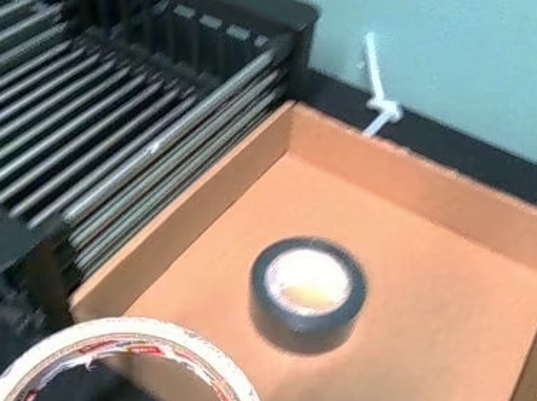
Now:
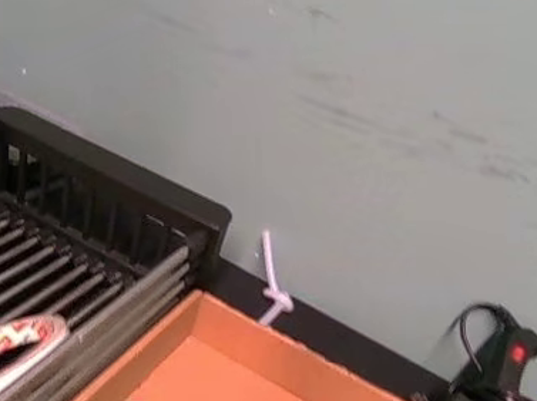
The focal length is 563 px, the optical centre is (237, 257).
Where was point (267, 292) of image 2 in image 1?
[371, 103]
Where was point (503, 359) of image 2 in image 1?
out of view
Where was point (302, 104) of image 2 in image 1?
out of view
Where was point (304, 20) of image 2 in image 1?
out of view
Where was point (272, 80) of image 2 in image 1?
out of view
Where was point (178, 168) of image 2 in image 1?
out of view
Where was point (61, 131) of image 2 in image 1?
out of view
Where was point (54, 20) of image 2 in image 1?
out of view
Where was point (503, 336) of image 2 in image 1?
out of view
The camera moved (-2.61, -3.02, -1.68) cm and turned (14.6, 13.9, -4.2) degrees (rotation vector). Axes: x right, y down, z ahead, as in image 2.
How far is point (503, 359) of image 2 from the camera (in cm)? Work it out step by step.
Same point in image 1: out of view, so can't triangulate
Depth ≈ 38.0 cm
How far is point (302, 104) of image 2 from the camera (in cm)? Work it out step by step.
Same point in image 1: out of view, so can't triangulate
Depth ≈ 42.3 cm
